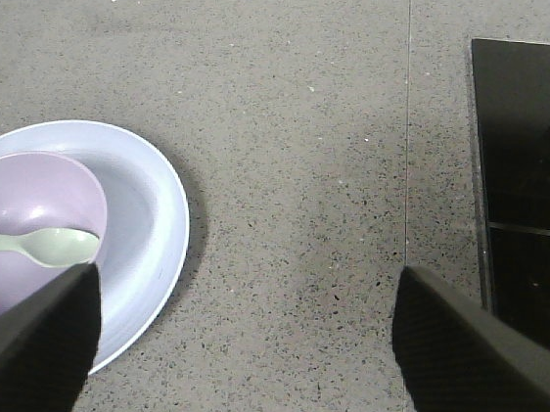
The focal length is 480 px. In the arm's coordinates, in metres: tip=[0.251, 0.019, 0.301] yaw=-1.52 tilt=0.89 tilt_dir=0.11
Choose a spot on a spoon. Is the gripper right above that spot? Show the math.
Spoon: at (53, 248)
Where the gripper would land: (269, 398)
Offset right in the picture ~ -0.161 m
Offset up in the picture ~ 0.101 m
Picture right, in the arm's axes = (cos(yaw), sin(yaw)) = (cos(-1.52), sin(-1.52)) = (0.051, -0.999)
Picture up, in the arm's axes = (-sin(yaw), cos(yaw)) = (0.999, 0.051)
Move = offset right * picture right + offset up * picture up = -0.161 * (0.051, -0.999) + 0.101 * (0.999, 0.051) = (0.093, 0.166) m
New position = tip + move = (0.251, 0.019) + (0.093, 0.166) = (0.344, 0.185) m
Distance to move = sqrt(0.093**2 + 0.166**2) = 0.190 m
Lined up (within 0.02 m)? 0.190 >= 0.02, so no
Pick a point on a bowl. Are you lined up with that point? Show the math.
Bowl: at (19, 194)
Where the gripper would land: (269, 398)
Offset right in the picture ~ -0.204 m
Offset up in the picture ~ 0.152 m
Picture right, in the arm's axes = (cos(yaw), sin(yaw)) = (cos(-1.52), sin(-1.52)) = (0.051, -0.999)
Picture up, in the arm's axes = (-sin(yaw), cos(yaw)) = (0.999, 0.051)
Move = offset right * picture right + offset up * picture up = -0.204 * (0.051, -0.999) + 0.152 * (0.999, 0.051) = (0.141, 0.212) m
New position = tip + move = (0.251, 0.019) + (0.141, 0.212) = (0.392, 0.231) m
Distance to move = sqrt(0.141**2 + 0.212**2) = 0.255 m
Lined up (within 0.02 m)? 0.255 >= 0.02, so no
